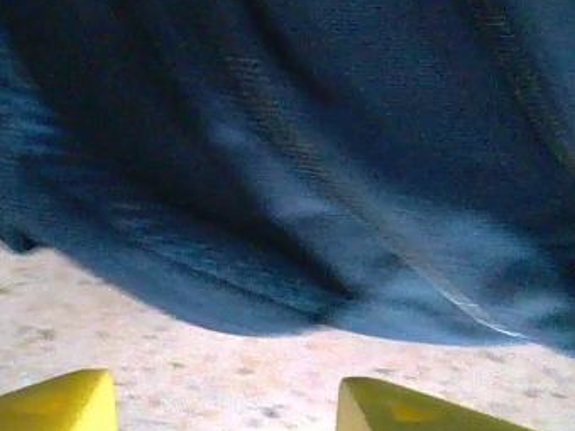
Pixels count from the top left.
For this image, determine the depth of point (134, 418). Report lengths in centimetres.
19 cm.
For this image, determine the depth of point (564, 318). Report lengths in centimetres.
16 cm.
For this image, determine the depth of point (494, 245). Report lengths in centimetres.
14 cm.
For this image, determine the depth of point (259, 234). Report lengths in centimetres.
14 cm.
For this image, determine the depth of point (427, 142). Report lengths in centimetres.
13 cm.
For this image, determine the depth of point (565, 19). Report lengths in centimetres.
13 cm.
